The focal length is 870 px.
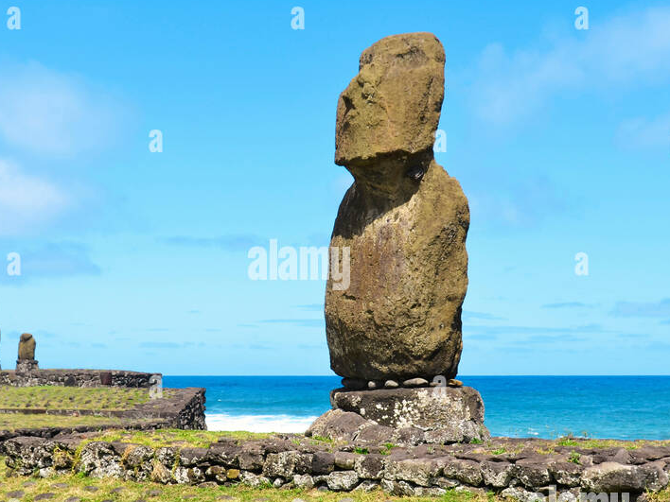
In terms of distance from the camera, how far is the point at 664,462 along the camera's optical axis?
10471 millimetres

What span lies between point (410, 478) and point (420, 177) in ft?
15.7

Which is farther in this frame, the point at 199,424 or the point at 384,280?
the point at 199,424

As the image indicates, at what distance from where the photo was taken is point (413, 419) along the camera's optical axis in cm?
1330

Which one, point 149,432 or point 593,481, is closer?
point 593,481

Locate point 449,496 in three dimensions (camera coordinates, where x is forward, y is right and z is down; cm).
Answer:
(1085, 144, 311)

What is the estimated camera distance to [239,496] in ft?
38.7

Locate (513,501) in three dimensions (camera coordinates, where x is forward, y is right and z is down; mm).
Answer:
(10465, 2169, 3052)

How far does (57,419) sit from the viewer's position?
26.0 m

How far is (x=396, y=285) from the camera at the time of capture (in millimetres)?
13192

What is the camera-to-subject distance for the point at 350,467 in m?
11.6

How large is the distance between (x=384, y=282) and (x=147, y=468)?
4.62 m

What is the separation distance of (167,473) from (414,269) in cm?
482

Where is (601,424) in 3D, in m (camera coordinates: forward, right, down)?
(70.92, 21.72, 14.16)

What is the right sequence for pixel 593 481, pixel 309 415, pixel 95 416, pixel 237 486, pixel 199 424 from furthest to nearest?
pixel 309 415 > pixel 199 424 > pixel 95 416 > pixel 237 486 > pixel 593 481

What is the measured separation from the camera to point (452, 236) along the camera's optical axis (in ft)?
44.6

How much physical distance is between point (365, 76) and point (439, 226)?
101 inches

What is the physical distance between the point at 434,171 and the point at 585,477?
546cm

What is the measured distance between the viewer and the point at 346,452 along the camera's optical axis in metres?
11.9

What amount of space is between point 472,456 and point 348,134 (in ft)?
17.5

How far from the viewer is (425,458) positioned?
11.4 metres

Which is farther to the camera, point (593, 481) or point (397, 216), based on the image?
point (397, 216)

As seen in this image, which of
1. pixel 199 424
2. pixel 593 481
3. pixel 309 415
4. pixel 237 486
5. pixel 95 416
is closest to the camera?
pixel 593 481
